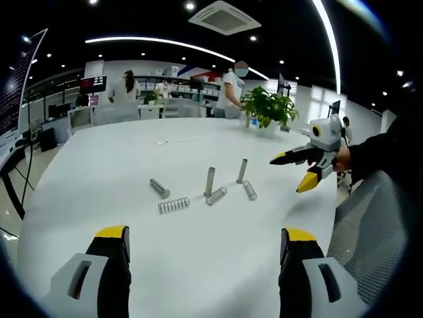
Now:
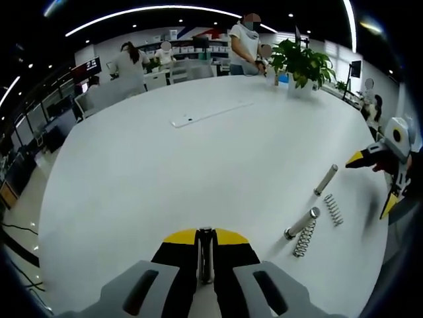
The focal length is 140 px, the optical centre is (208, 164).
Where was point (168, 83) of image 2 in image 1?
[160, 117]
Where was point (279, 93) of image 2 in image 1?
[249, 133]
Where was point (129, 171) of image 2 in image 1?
[122, 159]
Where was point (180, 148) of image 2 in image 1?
[155, 154]
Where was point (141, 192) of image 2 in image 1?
[127, 168]
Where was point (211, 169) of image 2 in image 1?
[170, 164]
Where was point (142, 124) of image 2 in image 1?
[134, 140]
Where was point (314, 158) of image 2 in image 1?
[248, 167]
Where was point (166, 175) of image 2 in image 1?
[144, 163]
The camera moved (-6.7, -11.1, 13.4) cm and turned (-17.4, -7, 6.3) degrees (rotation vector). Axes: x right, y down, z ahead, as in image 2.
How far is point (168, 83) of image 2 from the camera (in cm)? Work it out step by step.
Match in image 1: (160, 117)
Lens distortion: too large to triangulate
Depth ≈ 234.6 cm
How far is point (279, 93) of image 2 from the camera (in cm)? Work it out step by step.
Match in image 1: (249, 133)
Lens distortion: too large to triangulate
Depth ≈ 60.5 cm
